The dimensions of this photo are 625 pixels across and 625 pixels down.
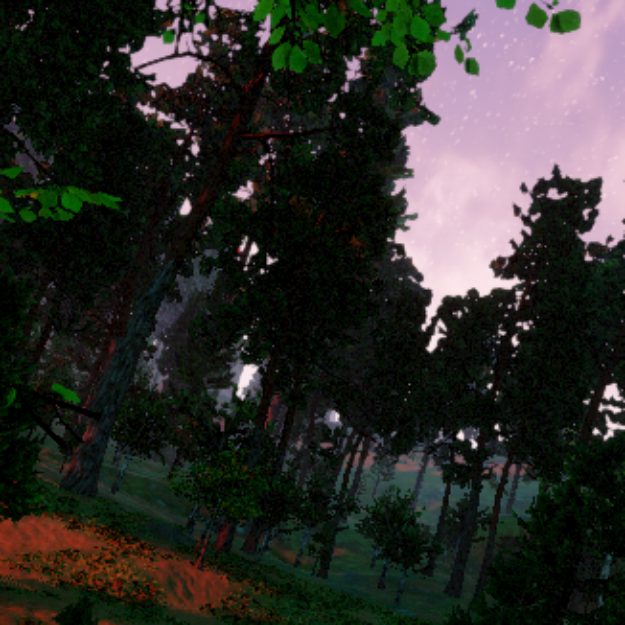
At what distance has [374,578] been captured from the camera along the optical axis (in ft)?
155

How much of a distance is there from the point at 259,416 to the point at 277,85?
24732 millimetres

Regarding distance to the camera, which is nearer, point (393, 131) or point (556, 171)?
point (393, 131)

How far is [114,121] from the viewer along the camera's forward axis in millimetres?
44102

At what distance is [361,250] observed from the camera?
41374mm

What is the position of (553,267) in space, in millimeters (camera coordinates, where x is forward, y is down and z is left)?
(49522, -3194, -18963)

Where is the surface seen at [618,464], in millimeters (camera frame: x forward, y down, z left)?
(26040, 6723, -13249)

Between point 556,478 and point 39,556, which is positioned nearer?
point 39,556

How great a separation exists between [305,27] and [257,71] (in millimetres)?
33720

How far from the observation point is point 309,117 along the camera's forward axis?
79584 mm

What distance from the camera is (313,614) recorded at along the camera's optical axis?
84.8 ft

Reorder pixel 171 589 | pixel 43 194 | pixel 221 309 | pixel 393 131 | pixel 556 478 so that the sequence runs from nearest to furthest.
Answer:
pixel 43 194, pixel 171 589, pixel 221 309, pixel 393 131, pixel 556 478

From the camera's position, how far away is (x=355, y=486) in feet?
225

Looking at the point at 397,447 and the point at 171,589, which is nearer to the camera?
the point at 171,589

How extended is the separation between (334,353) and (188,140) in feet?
87.9

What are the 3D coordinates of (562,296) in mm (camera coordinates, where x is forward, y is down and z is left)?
(47561, -915, -19058)

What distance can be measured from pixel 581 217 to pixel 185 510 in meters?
41.4

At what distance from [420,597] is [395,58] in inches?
1709

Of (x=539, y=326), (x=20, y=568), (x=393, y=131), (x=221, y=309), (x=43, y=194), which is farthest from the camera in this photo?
(x=539, y=326)

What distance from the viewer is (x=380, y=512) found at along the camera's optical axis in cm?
4690

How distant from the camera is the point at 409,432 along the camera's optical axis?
166 feet

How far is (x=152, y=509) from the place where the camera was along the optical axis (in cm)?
4373

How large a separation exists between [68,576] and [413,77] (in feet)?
110
